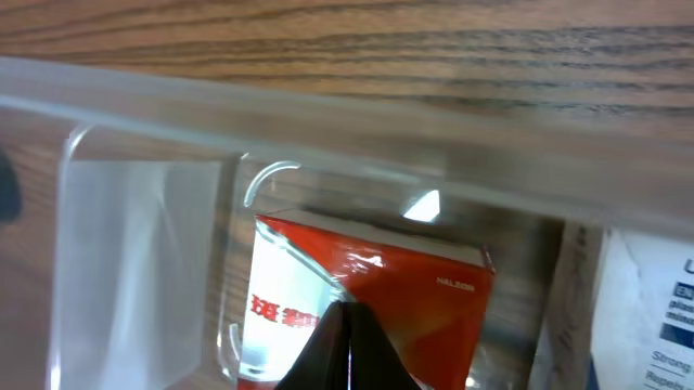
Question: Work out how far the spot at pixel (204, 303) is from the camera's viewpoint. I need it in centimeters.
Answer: 16.3 cm.

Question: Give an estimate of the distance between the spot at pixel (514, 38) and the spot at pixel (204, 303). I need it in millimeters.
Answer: 164 mm.

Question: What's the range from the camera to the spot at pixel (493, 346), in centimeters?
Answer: 12.0 cm.

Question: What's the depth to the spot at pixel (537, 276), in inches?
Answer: 4.5 in.

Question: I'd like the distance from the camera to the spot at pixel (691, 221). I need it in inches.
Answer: 3.9 in.

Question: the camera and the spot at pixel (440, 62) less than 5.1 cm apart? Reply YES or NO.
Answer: NO.

